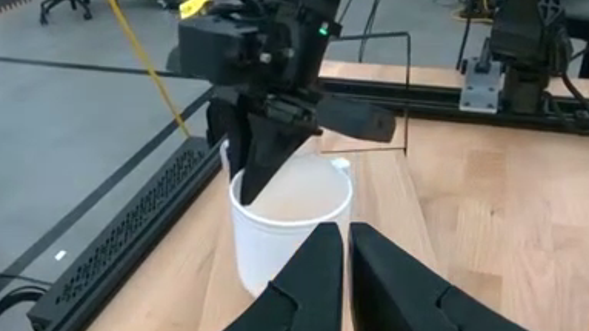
The z-distance from the camera to the point at 134,310 is 469 mm.
Measured from the camera, the point at 249,157 is 368 mm away.
The image puts the point at 299,202 at a depth of 397 mm.
The distance separating the point at 249,157 and the point at 134,310 is roughly 210 mm.
In camera coordinates, the point at 237,159 has a depth of 377 mm.
